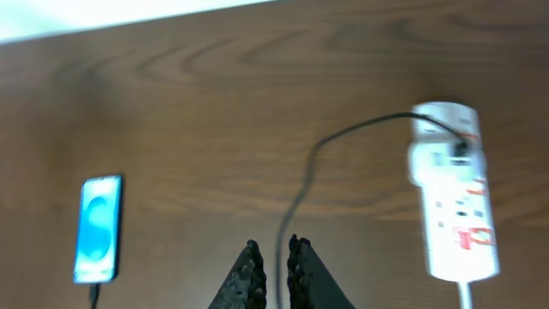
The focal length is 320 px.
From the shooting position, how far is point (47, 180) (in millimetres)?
535

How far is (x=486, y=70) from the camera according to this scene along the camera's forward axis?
414mm

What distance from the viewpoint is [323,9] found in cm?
49.5

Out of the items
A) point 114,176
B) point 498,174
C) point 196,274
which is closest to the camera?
point 498,174

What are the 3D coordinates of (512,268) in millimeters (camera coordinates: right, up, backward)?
(262, -126, -350)

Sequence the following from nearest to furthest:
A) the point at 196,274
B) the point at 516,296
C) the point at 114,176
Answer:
1. the point at 516,296
2. the point at 196,274
3. the point at 114,176

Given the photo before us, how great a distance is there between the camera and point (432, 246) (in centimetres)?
35.5

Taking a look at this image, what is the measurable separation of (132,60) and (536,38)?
0.61m

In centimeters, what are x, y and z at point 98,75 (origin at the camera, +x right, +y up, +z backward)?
(-32.6, 14.7, -56.9)

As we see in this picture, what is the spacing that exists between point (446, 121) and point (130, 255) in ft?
1.54

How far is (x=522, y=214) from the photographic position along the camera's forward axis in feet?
1.19

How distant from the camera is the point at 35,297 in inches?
18.90

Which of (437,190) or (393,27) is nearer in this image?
(437,190)

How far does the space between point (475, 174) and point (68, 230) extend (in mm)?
581

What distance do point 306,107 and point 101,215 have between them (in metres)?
0.36

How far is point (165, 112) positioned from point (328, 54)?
276 mm

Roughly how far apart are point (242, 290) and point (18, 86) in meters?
0.76

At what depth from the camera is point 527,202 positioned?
1.198 ft

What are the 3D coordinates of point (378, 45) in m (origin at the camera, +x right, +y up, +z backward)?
(0.150, 0.159, -0.458)

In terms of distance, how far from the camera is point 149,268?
1.470ft

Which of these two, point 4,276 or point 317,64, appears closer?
point 317,64

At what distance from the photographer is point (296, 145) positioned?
446mm

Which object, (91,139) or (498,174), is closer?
(498,174)
